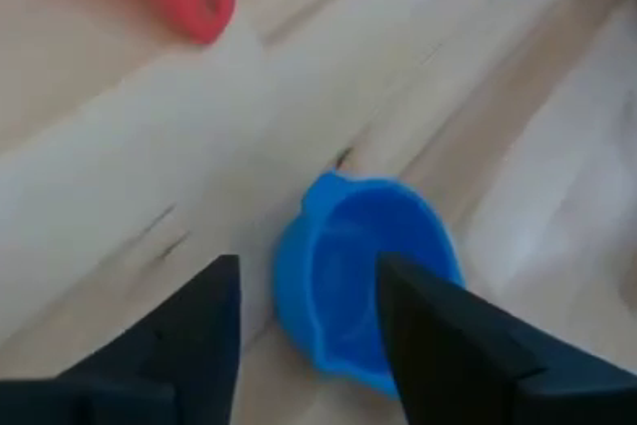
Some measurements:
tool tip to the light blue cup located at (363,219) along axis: 8.8 centimeters
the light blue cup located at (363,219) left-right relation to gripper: Right
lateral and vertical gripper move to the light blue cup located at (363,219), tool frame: 2.9 centimeters to the right and 2.5 centimeters down
